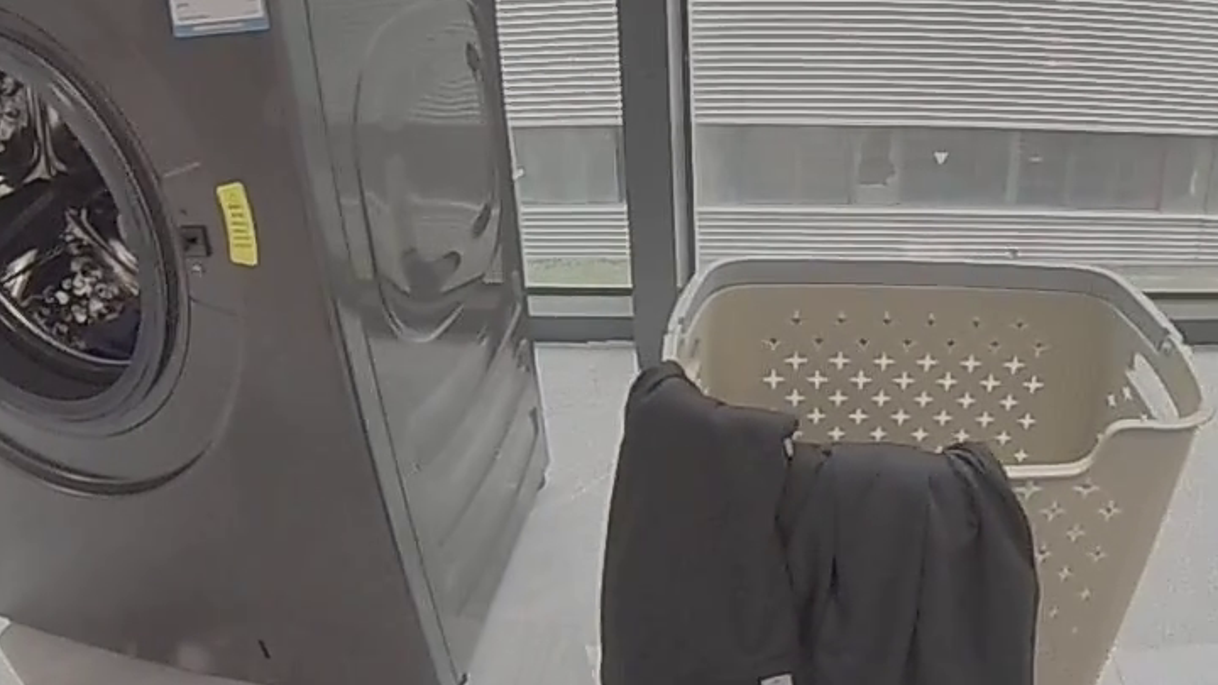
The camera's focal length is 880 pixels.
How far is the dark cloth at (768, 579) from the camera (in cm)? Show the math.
True size ≈ 29.5 cm
Edge pixels: (607, 542), (1034, 640)
Size in the image = sqrt((1034 - 607)^2 + (640 - 542)^2) = 438 px
Distance = focal length * true size / size in the image = 880 * 29.5 / 438 = 59.3 cm
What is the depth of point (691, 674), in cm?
57.0
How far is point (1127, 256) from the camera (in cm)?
133.4
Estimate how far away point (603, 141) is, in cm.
128.3
